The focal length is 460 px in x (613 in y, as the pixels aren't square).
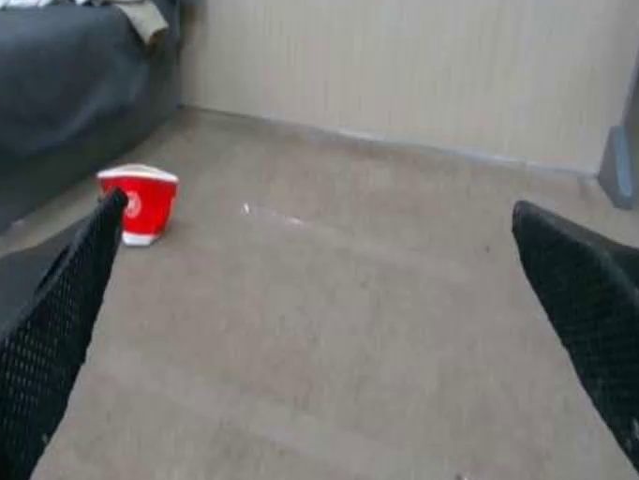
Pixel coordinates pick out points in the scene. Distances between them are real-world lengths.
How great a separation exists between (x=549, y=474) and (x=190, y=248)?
625 mm

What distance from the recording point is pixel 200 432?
565 mm

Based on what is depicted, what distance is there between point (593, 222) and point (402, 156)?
0.443 metres

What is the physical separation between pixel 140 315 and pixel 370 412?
1.228 ft

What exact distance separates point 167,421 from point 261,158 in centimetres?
68.0

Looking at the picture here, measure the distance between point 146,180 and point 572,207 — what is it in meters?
0.926

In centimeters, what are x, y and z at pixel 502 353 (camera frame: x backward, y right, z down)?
(-70.3, 27.0, 12.6)

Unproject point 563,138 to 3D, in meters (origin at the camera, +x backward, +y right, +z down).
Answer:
(-1.176, 0.606, -0.191)

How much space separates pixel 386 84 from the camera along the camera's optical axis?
4.059 feet

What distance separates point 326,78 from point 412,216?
17.43 inches

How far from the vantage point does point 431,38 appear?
1.169 m

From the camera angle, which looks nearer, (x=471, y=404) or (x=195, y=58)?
(x=471, y=404)

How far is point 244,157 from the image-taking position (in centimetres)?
117.0

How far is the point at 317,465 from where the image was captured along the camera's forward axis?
54.4 cm

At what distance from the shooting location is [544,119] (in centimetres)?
117.3

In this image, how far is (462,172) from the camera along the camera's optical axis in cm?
116.4

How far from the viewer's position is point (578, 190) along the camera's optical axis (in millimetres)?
1128

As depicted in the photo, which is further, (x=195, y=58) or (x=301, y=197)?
(x=195, y=58)

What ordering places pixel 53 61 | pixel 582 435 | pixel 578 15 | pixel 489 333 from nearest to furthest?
pixel 582 435, pixel 489 333, pixel 53 61, pixel 578 15

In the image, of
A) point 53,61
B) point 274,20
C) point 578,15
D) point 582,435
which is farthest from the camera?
point 274,20

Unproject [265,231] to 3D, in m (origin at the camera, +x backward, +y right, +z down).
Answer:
(-0.918, -0.109, -0.014)

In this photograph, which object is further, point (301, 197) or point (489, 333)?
point (301, 197)

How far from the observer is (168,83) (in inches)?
49.93
